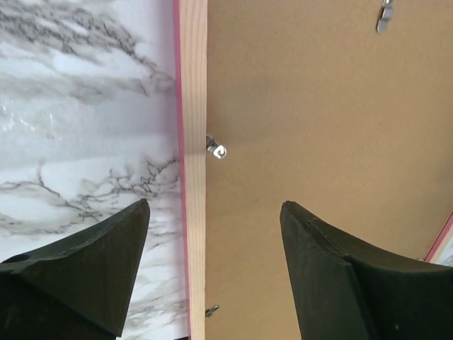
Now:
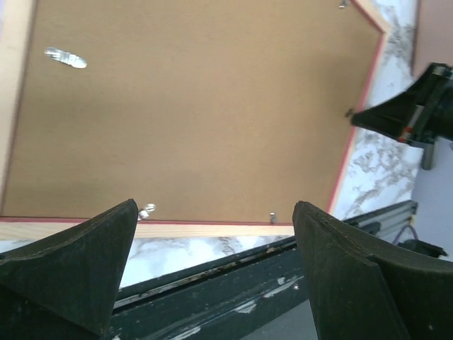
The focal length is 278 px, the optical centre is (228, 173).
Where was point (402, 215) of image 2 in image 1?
out of view
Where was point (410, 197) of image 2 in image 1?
out of view
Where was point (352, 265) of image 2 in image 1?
on the gripper
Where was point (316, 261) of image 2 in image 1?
on the gripper
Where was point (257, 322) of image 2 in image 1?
out of view
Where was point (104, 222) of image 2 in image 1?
on the gripper
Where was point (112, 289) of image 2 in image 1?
on the gripper
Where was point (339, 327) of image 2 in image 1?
on the gripper
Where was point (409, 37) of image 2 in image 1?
out of view
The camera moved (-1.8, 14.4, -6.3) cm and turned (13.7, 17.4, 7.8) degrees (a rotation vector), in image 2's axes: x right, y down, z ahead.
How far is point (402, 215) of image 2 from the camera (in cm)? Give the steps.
In image 1: out of view, so can't triangulate
Depth by eye ≈ 71.4 cm
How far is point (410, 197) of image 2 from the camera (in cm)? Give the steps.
In image 1: out of view, so can't triangulate
Depth by eye ≈ 72.2 cm
